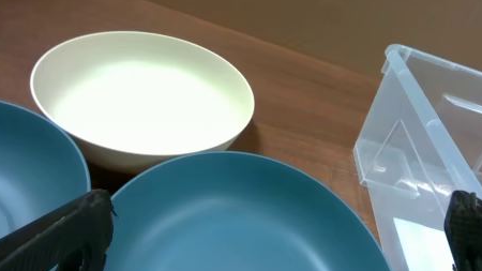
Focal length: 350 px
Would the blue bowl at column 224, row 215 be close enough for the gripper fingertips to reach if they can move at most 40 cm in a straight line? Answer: Yes
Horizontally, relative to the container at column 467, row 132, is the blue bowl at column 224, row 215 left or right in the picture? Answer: Left
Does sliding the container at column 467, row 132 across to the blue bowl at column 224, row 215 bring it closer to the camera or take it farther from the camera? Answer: Closer
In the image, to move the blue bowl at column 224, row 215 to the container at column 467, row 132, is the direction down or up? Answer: Up
